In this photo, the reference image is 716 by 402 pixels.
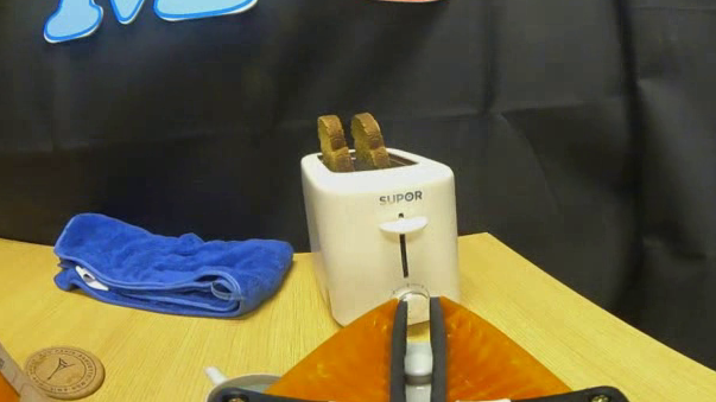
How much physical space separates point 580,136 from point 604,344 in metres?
0.38

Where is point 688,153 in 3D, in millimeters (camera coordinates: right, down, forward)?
(435, -50, 360)

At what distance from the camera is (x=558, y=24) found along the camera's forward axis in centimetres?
47.5

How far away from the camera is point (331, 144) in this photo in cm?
37.8

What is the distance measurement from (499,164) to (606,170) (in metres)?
0.17

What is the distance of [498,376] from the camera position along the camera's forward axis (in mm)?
89

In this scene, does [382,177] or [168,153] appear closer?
[382,177]

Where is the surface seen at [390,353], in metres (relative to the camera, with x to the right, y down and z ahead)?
(0.008, 0.053, 0.107)

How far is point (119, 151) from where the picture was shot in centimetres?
47.0

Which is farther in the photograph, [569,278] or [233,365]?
[569,278]

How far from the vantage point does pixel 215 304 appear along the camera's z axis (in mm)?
376

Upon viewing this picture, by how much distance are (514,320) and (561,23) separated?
19.80 inches

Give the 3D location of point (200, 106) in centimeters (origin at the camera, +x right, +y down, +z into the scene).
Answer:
(-22.1, -13.7, 47.4)

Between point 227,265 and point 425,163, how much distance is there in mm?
280

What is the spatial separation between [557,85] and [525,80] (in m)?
0.05

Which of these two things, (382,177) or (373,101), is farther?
(373,101)

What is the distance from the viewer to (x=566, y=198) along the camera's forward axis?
1.785ft

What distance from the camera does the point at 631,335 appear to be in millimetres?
256

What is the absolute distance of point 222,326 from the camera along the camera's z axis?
36.1cm

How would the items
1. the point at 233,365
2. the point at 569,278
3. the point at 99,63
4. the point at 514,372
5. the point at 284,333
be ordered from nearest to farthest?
the point at 514,372, the point at 233,365, the point at 284,333, the point at 99,63, the point at 569,278

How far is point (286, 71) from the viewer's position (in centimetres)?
48.5

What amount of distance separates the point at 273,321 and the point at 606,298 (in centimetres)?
52.4

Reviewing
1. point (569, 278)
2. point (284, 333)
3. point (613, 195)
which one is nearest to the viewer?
point (284, 333)
